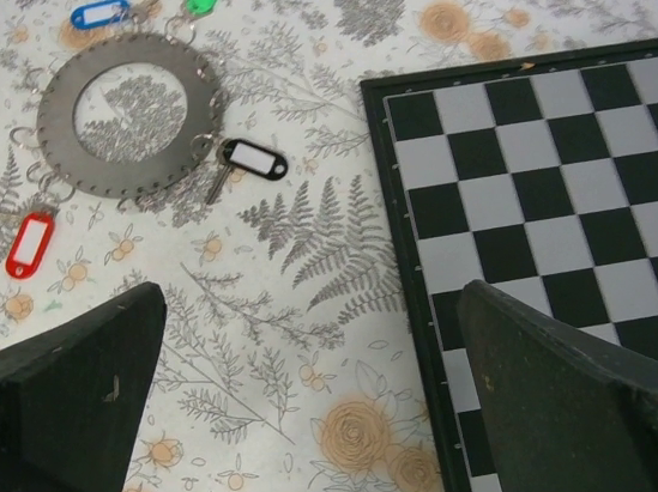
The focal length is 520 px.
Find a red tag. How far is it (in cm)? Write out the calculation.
Pixel: (38, 225)
Edge pixels: (16, 278), (43, 213)
Size in pixels = √((43 − 16)² + (278 − 213)²) = 70 px
Actual size ≈ 4.8 cm
Depth = focal length × actual size ÷ size in pixels = 520 × 4.8 ÷ 70 = 35.7 cm
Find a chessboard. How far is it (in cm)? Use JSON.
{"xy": [599, 171], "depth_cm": 34.7}
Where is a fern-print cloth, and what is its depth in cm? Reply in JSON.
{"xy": [285, 425], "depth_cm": 32.2}
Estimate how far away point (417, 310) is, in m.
0.323
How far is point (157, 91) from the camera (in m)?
0.396
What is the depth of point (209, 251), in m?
0.357
